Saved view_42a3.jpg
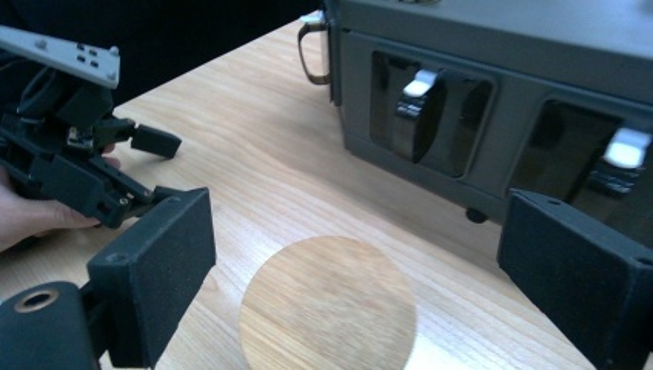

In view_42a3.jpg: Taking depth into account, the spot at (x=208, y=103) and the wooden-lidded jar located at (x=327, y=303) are 31.2 cm apart.
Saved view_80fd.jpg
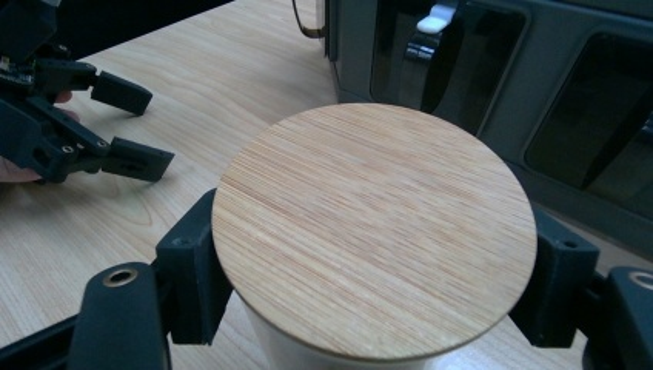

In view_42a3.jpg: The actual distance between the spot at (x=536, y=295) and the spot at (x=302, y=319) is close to 6.8 cm.
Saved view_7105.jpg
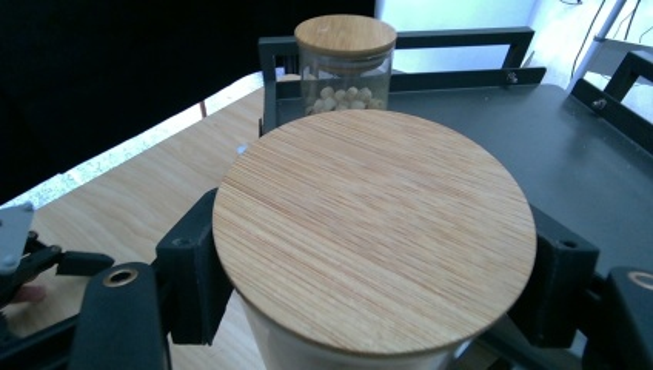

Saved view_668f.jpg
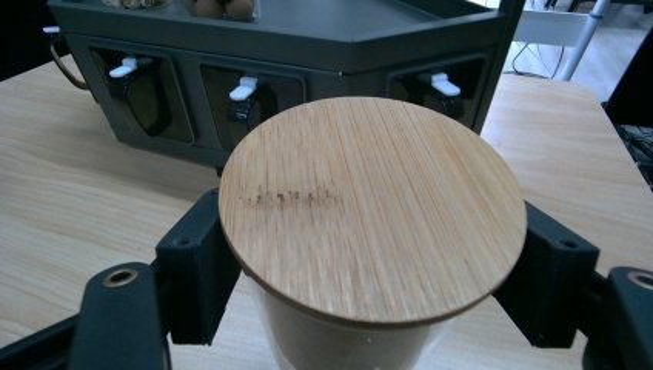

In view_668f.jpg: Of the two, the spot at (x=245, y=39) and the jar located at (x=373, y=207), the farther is the spot at (x=245, y=39).
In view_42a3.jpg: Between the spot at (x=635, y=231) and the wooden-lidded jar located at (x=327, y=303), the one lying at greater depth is the spot at (x=635, y=231).
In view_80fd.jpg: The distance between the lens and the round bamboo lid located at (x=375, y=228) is 6.8 cm.
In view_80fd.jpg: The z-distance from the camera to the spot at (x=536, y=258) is 7.1 cm.
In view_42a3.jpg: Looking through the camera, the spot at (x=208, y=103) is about 36.7 cm away.
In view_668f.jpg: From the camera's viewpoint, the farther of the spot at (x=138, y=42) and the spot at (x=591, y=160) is the spot at (x=591, y=160).
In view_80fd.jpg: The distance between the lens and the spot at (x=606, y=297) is 6.3 cm.
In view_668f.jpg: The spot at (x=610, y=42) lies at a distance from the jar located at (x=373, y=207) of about 309.0 cm.
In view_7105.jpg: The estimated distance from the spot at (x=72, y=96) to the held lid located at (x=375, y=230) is 113.2 cm.
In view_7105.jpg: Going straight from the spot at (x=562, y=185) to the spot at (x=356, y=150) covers 19.0 cm.
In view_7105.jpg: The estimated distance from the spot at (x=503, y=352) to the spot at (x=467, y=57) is 184.3 cm.
